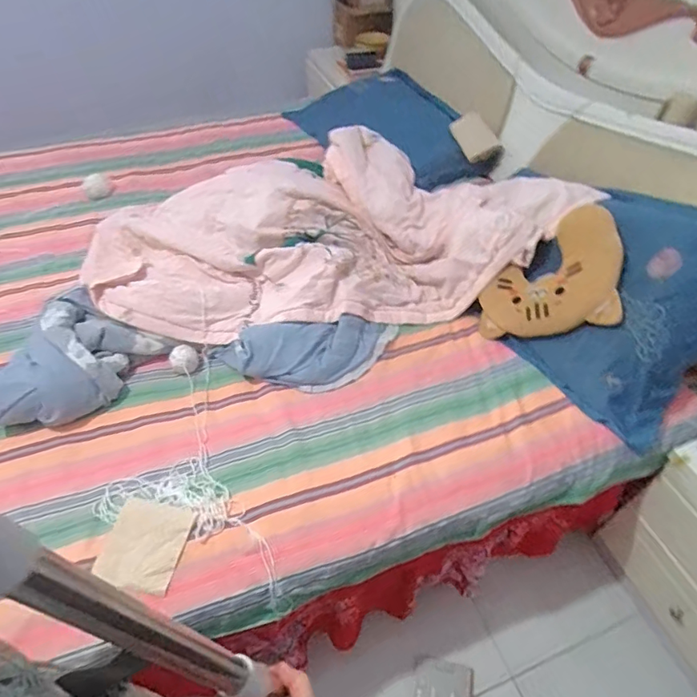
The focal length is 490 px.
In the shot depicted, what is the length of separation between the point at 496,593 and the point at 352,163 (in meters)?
1.207

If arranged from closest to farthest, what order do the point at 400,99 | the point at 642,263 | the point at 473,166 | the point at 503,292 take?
the point at 642,263 < the point at 503,292 < the point at 473,166 < the point at 400,99

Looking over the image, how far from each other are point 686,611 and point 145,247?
1.473 metres

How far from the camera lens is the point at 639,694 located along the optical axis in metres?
1.105

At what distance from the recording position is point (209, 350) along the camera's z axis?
1063 mm

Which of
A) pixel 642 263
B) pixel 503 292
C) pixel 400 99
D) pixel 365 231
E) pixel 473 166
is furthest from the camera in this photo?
pixel 400 99

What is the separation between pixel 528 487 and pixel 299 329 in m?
0.543

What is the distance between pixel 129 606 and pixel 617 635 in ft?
4.226

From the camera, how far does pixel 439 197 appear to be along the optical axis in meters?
1.231

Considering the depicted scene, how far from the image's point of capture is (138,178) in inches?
62.41

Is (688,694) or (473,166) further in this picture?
(473,166)

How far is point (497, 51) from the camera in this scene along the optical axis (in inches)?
61.16

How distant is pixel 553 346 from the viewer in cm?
101.4

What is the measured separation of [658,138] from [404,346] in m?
0.763

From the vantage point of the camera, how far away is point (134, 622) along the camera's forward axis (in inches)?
11.14

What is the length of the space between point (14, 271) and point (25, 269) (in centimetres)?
2.5

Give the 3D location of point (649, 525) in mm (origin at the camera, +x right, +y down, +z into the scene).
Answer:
(648, 382, 1046)

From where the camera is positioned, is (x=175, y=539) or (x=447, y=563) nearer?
(x=175, y=539)

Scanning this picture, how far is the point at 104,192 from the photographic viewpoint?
1523 mm

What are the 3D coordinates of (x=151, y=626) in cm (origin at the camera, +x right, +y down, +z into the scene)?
(-11.9, 16.8, 29.3)

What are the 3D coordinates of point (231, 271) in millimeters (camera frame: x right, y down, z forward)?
(-274, -180, 1132)

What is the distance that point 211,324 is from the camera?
108.9 centimetres

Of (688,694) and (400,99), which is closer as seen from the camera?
(688,694)
